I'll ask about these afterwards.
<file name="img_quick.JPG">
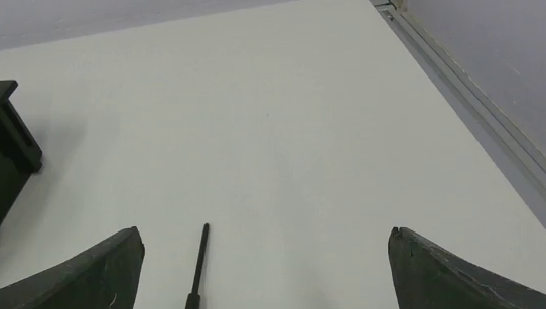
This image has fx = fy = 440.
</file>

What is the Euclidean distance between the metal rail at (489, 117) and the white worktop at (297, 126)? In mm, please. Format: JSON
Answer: {"value_mm": 197}
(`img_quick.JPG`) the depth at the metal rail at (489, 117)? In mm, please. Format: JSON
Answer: {"value_mm": 445}
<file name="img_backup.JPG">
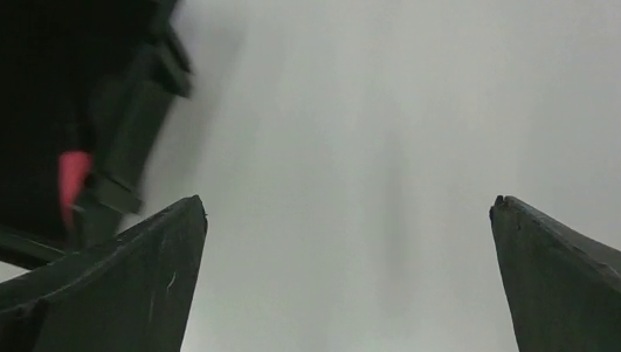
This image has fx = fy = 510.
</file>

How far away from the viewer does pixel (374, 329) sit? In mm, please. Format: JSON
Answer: {"value_mm": 332}
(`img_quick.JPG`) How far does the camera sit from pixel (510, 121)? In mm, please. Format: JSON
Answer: {"value_mm": 439}
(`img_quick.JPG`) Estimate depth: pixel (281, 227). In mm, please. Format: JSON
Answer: {"value_mm": 332}
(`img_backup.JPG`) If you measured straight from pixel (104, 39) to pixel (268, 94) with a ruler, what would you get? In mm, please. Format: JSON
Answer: {"value_mm": 123}
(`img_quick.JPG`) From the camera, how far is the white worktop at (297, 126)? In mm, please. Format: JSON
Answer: {"value_mm": 418}
